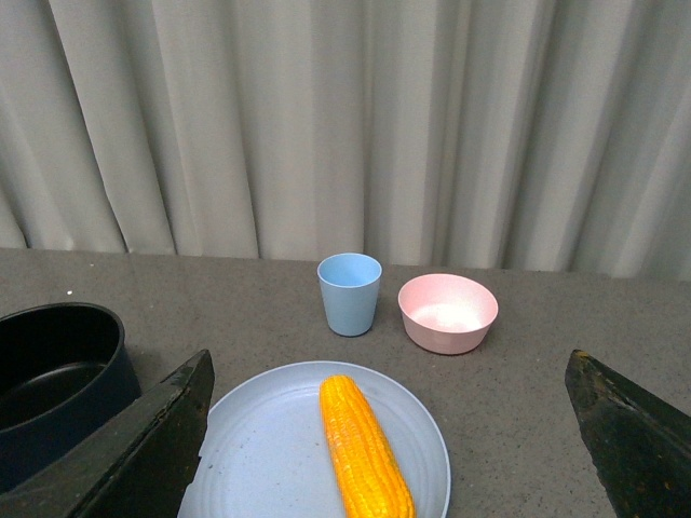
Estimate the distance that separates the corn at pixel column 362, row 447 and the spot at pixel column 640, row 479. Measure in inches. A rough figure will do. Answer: 11 inches
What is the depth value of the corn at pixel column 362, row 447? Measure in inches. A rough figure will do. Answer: 13 inches
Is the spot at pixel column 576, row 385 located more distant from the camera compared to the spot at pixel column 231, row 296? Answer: no
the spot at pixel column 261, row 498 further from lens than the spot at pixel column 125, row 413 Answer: yes
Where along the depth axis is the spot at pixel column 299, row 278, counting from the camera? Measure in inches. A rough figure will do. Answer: 26 inches
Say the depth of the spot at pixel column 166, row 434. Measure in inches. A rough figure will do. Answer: 3 inches
